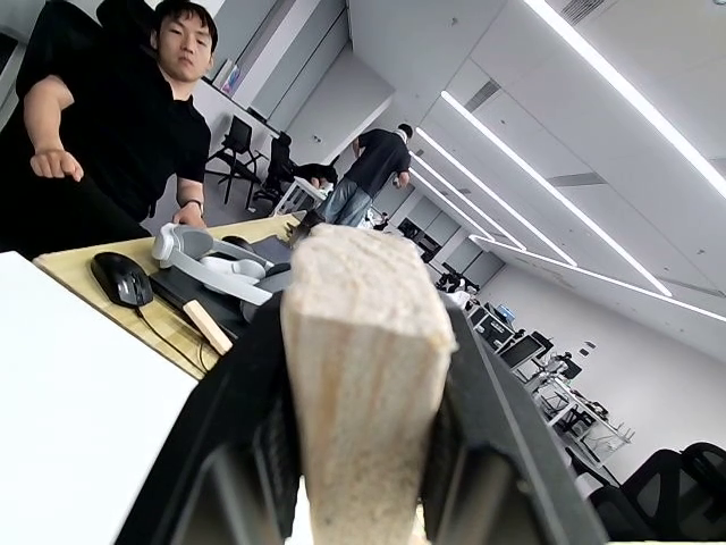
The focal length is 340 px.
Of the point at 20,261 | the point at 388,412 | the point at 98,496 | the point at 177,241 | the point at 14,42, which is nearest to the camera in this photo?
the point at 388,412

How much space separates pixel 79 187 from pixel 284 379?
3.817 ft

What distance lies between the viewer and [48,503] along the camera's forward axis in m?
0.261

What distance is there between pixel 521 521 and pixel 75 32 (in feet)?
4.713

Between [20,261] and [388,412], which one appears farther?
[20,261]

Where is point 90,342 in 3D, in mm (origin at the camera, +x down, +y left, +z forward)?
(71, 328, 414)

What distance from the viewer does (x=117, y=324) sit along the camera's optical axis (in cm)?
47.4

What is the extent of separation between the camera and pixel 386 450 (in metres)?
0.063

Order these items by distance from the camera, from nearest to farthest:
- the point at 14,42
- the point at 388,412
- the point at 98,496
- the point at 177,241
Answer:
the point at 388,412 < the point at 98,496 < the point at 177,241 < the point at 14,42

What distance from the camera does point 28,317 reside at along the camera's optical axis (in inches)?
15.15

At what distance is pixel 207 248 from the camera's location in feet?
2.325

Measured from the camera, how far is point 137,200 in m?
1.122

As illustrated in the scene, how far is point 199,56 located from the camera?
1077 millimetres

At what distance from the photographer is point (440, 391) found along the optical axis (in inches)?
2.34

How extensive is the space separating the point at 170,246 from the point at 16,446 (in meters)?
0.371

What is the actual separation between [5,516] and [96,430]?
101 millimetres

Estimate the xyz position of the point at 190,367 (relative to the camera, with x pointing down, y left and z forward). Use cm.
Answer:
(11.9, 24.6, 49.1)

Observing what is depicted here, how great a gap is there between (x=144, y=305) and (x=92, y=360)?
147 mm

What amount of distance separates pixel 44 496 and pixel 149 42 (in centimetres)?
125.9

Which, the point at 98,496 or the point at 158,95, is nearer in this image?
the point at 98,496

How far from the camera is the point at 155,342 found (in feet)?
1.603

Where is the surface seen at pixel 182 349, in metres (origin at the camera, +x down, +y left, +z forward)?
(0.097, 0.267, 0.509)

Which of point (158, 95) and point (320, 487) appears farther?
point (158, 95)
